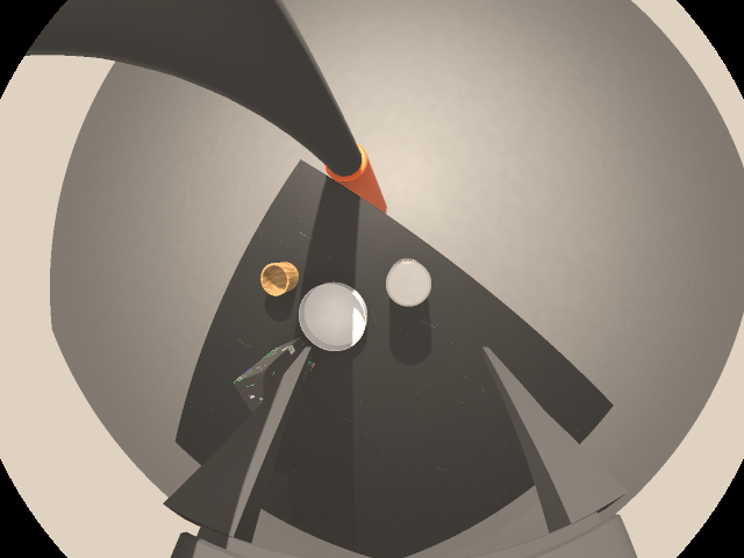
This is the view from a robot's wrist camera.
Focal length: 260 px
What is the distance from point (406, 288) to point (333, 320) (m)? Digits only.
0.204
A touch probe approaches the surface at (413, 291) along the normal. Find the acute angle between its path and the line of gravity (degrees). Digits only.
0
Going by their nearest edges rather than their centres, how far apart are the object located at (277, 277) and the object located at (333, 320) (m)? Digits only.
0.034
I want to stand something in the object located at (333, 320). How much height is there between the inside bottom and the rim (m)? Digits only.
0.027
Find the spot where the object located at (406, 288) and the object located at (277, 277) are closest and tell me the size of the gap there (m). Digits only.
0.193
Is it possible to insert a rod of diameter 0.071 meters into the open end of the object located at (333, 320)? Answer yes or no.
Yes
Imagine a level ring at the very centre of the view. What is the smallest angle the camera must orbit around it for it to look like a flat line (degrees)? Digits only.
80
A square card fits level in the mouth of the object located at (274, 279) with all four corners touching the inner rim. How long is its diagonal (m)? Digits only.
0.058
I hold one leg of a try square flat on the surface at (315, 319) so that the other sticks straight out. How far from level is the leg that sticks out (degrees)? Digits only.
90
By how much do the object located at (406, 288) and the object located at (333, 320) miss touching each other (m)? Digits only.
0.065
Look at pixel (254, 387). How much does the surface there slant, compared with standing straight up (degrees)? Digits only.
90
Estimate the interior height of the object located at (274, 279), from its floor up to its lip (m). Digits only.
0.051
